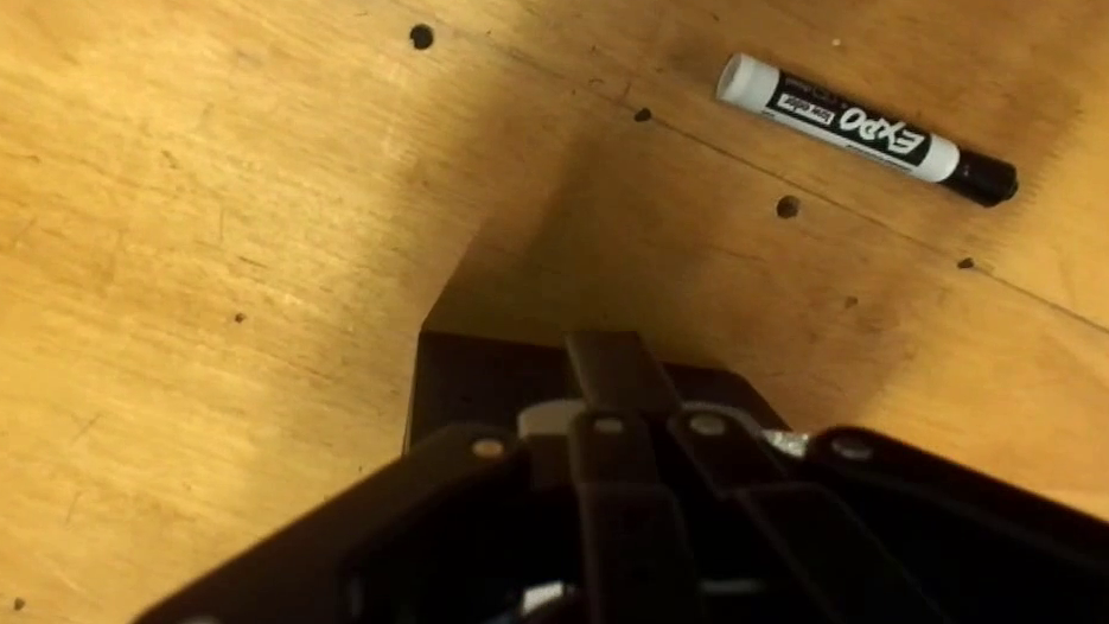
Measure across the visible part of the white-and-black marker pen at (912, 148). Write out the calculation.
Physical size ≈ 12.2 cm
Edge pixels: (723, 73), (1016, 190)
Size in the image = √((1016 − 723)² + (190 − 73)²) = 315 px
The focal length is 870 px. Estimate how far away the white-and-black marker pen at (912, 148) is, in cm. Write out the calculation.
Depth = focal length × physical size / size in the image = 870 × 12.2 / 315 = 33.7 cm
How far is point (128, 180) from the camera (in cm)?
34.2
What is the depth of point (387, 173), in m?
0.34
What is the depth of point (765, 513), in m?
0.10
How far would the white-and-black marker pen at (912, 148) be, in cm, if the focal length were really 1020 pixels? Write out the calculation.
Depth = focal length × physical size / size in the image = 1020 × 12.2 / 315 = 39.5 cm
